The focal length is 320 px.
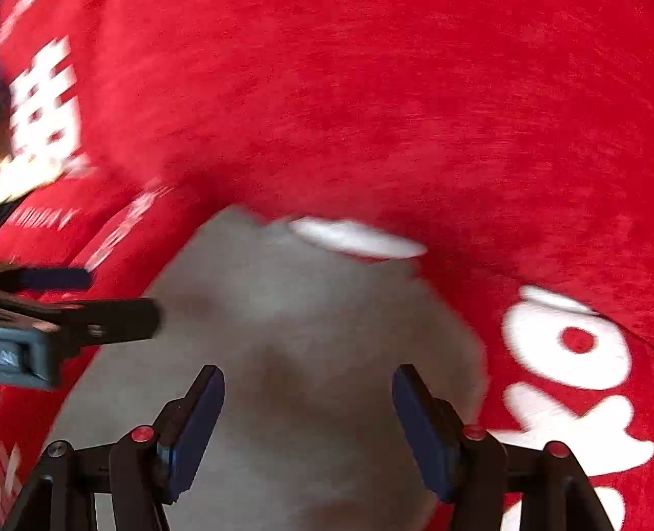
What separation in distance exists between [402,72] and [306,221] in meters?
0.154

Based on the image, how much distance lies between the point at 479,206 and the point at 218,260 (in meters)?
0.185

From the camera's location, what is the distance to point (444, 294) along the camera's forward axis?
0.696 ft

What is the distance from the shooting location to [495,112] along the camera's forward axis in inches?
4.77

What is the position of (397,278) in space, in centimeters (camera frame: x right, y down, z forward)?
(5.0, 0.9, 21.9)

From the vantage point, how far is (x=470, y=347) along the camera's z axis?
18.2cm

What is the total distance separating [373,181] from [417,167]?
31 millimetres

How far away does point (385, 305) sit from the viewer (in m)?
0.206

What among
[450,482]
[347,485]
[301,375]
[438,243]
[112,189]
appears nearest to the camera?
[450,482]

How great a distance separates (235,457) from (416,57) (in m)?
0.221

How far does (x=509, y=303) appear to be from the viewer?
0.639ft

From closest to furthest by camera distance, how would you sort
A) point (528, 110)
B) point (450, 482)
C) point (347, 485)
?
point (450, 482) < point (528, 110) < point (347, 485)

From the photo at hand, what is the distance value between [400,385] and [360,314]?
0.096m

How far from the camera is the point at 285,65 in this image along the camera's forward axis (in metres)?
0.151

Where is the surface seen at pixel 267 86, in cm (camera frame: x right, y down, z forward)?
(-3.3, -10.8, 16.4)

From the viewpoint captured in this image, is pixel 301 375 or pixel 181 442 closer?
pixel 181 442

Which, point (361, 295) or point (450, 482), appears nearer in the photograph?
point (450, 482)

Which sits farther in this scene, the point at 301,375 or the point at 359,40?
the point at 301,375

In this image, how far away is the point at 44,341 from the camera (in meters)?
0.060

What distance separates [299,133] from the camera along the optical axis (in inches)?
7.13

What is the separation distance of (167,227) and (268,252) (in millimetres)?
134

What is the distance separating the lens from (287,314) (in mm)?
203

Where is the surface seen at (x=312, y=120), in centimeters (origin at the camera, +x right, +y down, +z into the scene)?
(-0.7, -8.5, 17.0)
